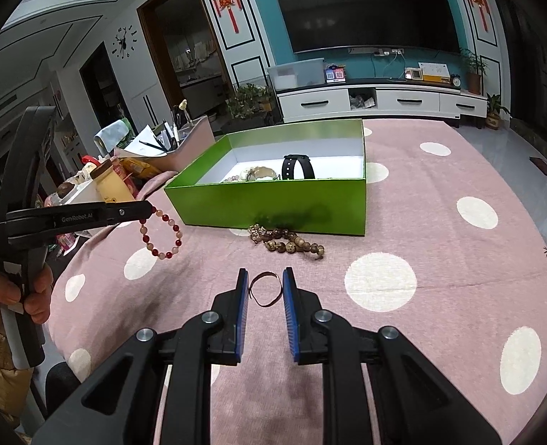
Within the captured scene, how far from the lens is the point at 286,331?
0.579ft

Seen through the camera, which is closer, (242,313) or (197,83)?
(242,313)

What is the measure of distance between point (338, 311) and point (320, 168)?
0.259 meters

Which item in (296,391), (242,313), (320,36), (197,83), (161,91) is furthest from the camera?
(197,83)

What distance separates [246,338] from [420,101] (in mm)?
2045

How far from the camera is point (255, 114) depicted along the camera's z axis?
185.5 cm

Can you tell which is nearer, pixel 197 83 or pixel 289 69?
pixel 289 69

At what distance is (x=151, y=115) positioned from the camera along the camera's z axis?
239.4cm

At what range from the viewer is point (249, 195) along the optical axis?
0.249m

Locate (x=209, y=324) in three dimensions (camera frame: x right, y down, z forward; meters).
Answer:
(-0.023, 0.037, 0.071)

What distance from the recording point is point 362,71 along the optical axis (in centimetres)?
156.8

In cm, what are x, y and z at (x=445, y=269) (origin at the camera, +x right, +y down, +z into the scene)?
(17.6, 4.9, 16.9)

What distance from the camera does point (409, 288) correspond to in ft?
0.562

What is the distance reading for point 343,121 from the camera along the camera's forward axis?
0.337 m

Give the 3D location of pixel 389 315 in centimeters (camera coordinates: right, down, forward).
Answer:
(10.1, 8.1, 15.9)

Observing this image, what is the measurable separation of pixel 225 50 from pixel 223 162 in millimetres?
2073

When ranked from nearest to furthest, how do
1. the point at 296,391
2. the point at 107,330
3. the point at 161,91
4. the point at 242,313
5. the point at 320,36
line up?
the point at 242,313 → the point at 296,391 → the point at 107,330 → the point at 320,36 → the point at 161,91

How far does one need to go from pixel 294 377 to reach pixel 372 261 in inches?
5.30

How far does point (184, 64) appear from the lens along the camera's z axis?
318.9 centimetres

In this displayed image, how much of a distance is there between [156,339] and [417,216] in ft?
0.930

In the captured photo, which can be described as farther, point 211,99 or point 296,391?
point 211,99

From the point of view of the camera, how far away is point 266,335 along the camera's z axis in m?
0.178

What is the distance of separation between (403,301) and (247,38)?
2.337m
